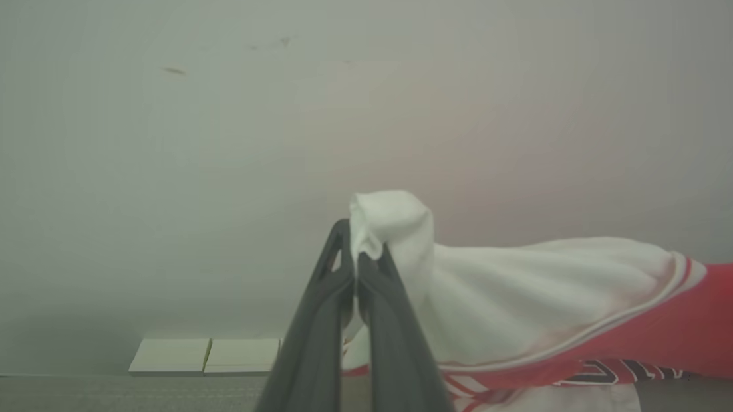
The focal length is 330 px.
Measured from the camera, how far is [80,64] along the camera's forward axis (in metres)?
0.242

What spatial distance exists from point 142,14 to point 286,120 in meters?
0.123

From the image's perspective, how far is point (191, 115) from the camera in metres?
0.258

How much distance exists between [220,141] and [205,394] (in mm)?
186

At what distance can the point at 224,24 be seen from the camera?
0.230 meters

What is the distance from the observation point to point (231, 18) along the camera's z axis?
227 millimetres

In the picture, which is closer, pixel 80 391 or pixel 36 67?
pixel 80 391

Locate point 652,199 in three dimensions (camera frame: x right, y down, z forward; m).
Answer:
(0.276, -0.007, 0.307)

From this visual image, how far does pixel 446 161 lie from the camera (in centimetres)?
28.7

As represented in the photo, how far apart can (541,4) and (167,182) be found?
32.1 cm

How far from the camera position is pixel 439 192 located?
0.302m

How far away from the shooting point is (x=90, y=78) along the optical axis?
9.70 inches

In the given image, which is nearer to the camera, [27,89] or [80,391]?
[80,391]

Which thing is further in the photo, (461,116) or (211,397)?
(461,116)

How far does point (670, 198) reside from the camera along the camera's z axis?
1.004ft

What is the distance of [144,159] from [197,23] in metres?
0.121

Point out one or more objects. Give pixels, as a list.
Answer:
- garment [541, 308]

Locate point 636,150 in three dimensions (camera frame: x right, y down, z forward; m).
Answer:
(0.235, -0.049, 0.278)
